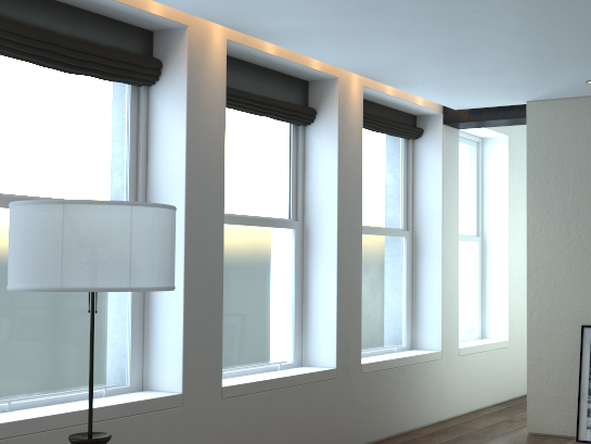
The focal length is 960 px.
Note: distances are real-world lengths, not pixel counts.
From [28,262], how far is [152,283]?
0.49 metres

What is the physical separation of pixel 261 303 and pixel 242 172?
101 cm

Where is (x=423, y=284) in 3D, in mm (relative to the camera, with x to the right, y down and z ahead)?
(1261, 620, 9404)

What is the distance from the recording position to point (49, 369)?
5.67 metres

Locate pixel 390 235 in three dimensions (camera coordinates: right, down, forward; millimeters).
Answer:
(910, 124, 9118)

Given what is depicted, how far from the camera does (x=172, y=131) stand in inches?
246

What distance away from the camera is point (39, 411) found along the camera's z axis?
5.35 meters

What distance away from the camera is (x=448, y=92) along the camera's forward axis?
27.1 ft

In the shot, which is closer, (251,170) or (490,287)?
(251,170)

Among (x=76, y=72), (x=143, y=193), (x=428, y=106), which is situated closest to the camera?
(x=76, y=72)

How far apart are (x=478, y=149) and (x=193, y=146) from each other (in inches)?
217

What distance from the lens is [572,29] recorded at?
6.03 m

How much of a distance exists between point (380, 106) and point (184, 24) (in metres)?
3.09

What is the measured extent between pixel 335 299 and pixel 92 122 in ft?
8.41

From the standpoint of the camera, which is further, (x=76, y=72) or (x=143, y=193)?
(x=143, y=193)

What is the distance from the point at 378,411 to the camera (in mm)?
8193

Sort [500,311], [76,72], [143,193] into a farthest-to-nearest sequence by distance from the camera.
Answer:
[500,311] > [143,193] > [76,72]

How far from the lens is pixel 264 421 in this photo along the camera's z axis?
22.4 feet

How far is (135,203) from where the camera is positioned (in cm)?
402

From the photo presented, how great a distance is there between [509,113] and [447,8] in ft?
11.7

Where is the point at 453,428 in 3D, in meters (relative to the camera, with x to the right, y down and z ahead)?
(1.46, 1.91, 8.79)

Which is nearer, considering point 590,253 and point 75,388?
point 75,388

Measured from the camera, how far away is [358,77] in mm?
8010
